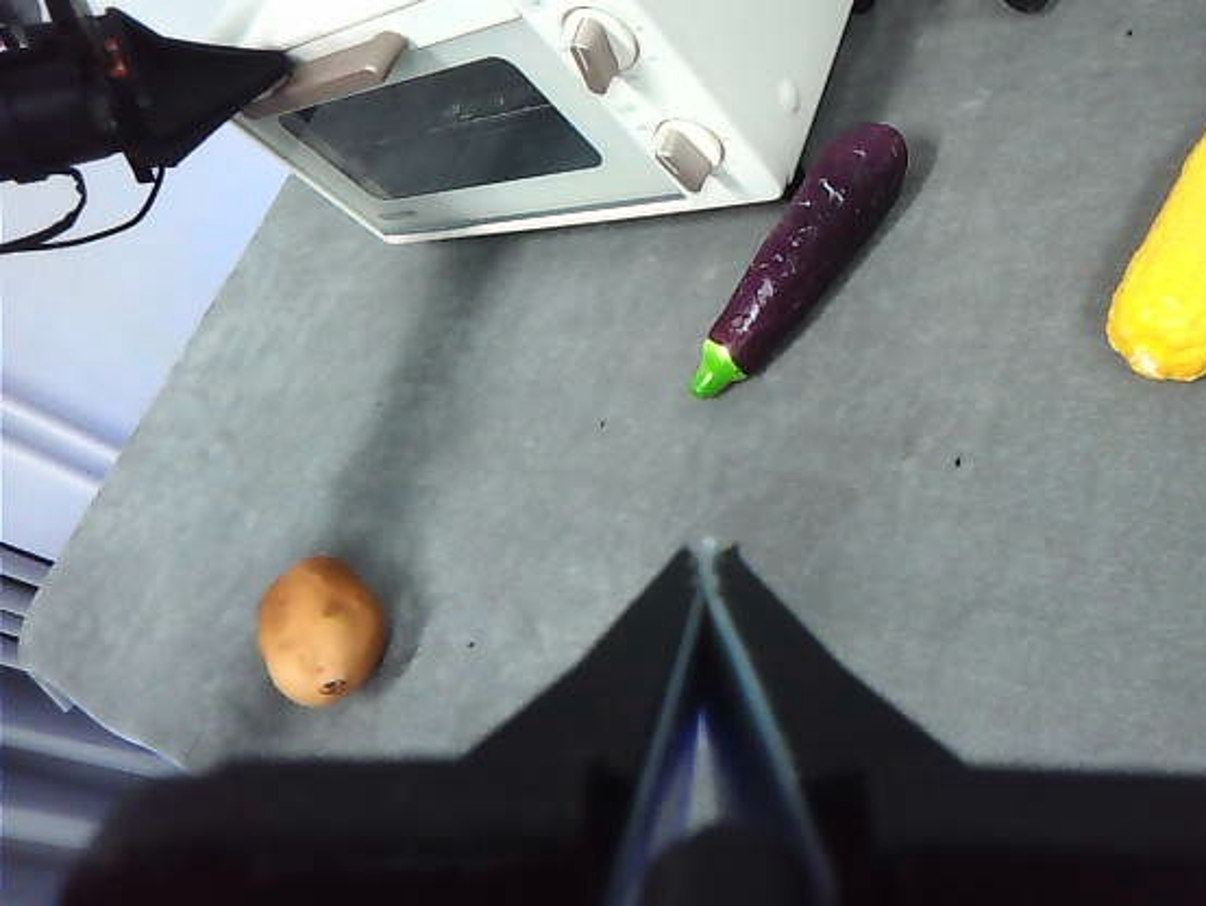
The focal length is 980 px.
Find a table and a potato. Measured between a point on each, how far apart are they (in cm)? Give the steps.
Table: at (915, 517), depth ≈ 41.7 cm
Potato: at (323, 628), depth ≈ 51.6 cm
Gap in the image plane ≈ 29.9 cm
Depth gap = 51.6 - 41.7 = 9.9 cm
Distance = sqrt(gap in the image plane^2 + depth gap^2) = sqrt(29.9^2 + 9.9^2) = 31.5 cm
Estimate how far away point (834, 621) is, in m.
0.41
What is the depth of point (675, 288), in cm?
57.6
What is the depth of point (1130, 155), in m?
0.45
